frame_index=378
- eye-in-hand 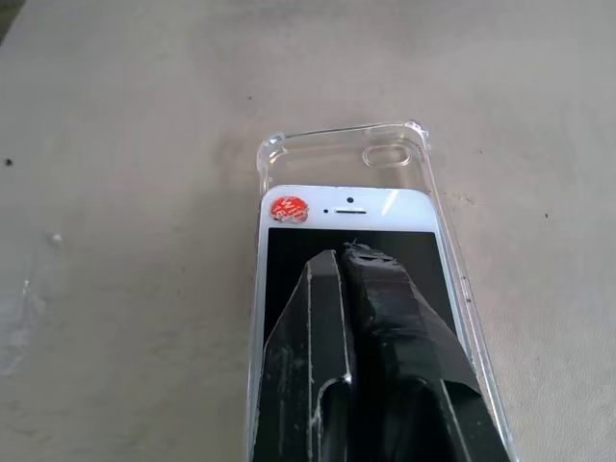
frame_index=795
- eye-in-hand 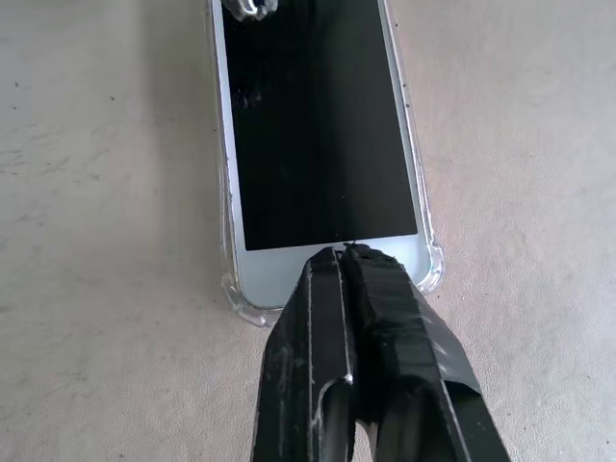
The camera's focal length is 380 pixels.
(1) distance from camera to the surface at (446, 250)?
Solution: 11.2 cm.
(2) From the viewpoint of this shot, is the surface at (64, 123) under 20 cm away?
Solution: Yes.
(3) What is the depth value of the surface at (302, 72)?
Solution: 11.1 cm.
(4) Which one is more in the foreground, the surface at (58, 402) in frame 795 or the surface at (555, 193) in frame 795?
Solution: The surface at (58, 402) in frame 795.
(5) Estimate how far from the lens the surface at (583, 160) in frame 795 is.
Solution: 12.3 cm.
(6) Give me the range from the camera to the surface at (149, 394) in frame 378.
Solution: 10.8 cm.
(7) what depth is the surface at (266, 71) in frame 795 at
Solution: 10.9 cm.
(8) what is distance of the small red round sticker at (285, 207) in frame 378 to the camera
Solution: 12.3 cm.
